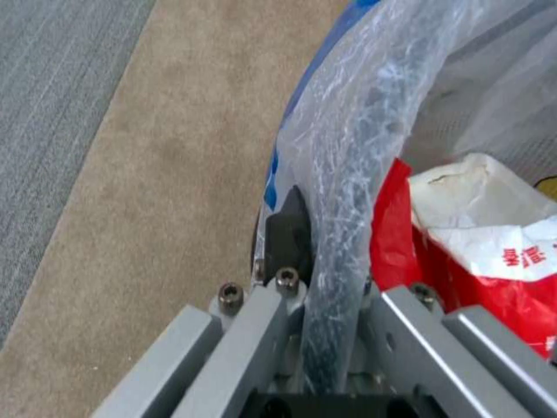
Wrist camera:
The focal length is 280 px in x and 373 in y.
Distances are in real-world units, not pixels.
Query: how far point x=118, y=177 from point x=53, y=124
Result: It's about 20.7 centimeters.
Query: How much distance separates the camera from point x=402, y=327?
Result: 7.7 centimeters.
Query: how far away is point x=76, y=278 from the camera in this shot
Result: Depth: 45.4 centimeters.
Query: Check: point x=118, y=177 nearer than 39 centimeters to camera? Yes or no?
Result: No
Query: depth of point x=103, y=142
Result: I'd say 55.8 centimeters.
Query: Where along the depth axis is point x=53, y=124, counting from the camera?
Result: 58.7 centimeters.
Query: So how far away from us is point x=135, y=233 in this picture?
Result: It's 47.9 centimeters away.
